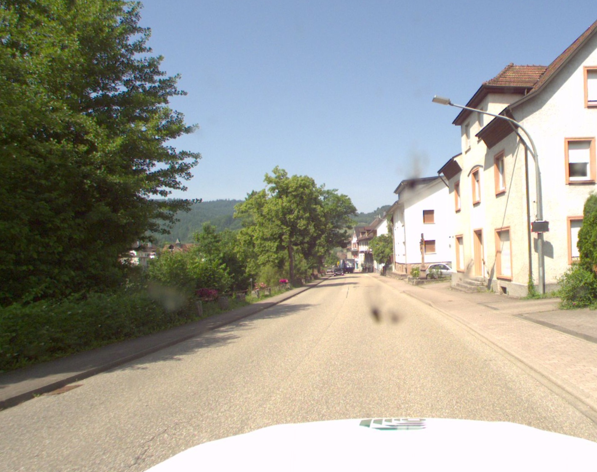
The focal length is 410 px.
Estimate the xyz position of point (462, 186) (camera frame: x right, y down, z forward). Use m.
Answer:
(9.51, -2.85, 22.24)

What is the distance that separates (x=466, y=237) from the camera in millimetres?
21712

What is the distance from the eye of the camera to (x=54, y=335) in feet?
28.5

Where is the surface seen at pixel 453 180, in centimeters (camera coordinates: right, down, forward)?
(977, -346, 2431)

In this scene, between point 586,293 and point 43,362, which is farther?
point 586,293

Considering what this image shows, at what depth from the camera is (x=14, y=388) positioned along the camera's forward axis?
6.72 metres

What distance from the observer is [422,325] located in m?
9.94

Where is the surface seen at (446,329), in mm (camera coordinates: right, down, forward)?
(3561, 2202, 9139)

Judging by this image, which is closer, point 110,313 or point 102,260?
point 110,313

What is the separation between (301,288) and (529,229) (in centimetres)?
2168

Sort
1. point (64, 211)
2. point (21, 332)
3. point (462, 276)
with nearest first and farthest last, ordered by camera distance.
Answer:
point (21, 332), point (64, 211), point (462, 276)

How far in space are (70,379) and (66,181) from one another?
5.95 metres

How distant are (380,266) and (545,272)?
172 ft

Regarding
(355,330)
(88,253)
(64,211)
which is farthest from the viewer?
(88,253)

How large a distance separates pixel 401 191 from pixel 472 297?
30677mm

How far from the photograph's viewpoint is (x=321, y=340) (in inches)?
341

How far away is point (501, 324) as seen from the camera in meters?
8.96

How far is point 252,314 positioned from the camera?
16599 mm

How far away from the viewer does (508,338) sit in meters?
7.26

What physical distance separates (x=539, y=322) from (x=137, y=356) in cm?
872

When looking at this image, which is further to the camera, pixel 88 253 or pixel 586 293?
pixel 88 253

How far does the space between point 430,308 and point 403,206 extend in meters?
27.4

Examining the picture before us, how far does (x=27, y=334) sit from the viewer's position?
26.6 ft
